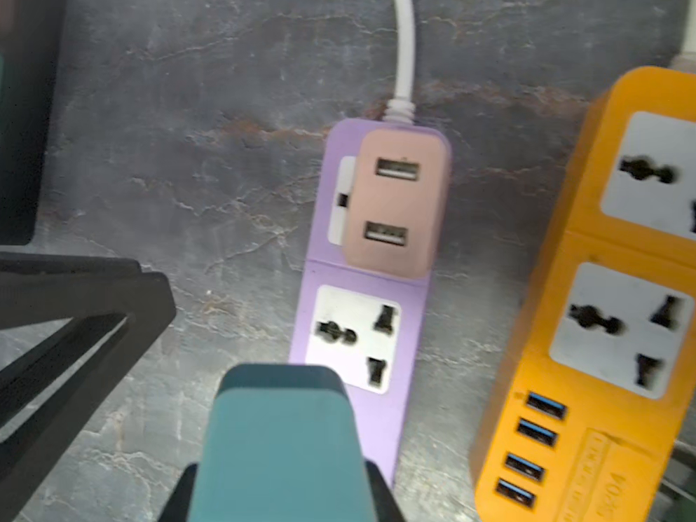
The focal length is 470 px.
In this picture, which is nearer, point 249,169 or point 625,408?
point 625,408

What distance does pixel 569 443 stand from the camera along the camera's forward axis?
180mm

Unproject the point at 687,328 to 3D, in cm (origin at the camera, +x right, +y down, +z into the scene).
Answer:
(10.6, 1.9, 17.2)

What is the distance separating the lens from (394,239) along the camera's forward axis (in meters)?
0.144

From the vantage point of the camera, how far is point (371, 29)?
0.709 feet

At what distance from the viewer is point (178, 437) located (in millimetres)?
244

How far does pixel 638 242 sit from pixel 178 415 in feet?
0.699

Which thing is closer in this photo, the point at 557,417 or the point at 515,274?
the point at 557,417

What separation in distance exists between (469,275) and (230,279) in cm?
11.2

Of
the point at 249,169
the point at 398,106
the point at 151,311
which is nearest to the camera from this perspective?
the point at 151,311

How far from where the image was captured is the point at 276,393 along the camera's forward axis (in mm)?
88

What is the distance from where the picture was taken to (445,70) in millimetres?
211

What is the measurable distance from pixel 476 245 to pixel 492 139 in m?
0.042

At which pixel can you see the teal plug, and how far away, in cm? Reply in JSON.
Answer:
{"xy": [277, 420], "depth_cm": 8.0}

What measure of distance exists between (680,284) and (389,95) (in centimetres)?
12.4

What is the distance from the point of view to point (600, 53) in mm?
200

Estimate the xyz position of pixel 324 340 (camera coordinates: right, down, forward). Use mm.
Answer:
(-11, 29, 195)

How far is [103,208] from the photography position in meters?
0.249
